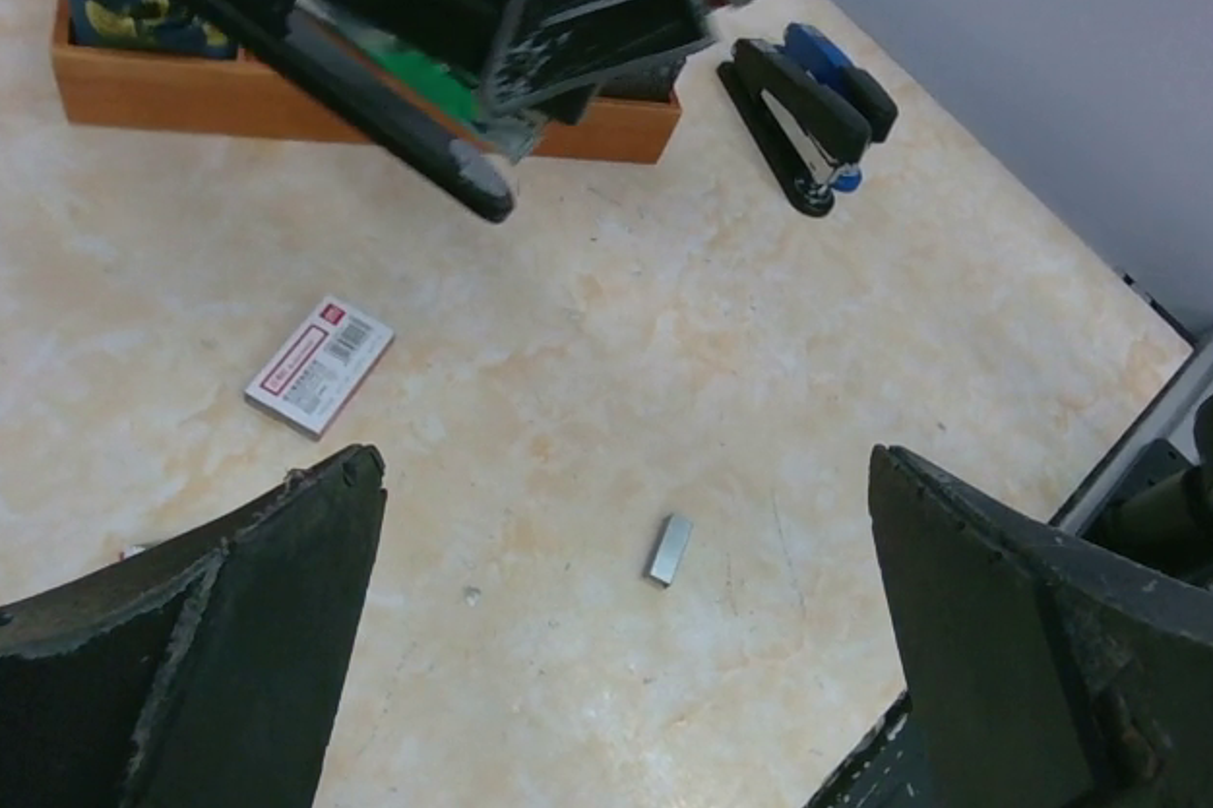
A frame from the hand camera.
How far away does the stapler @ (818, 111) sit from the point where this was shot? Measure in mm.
573 millimeters
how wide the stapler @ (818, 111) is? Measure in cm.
9.2 centimeters
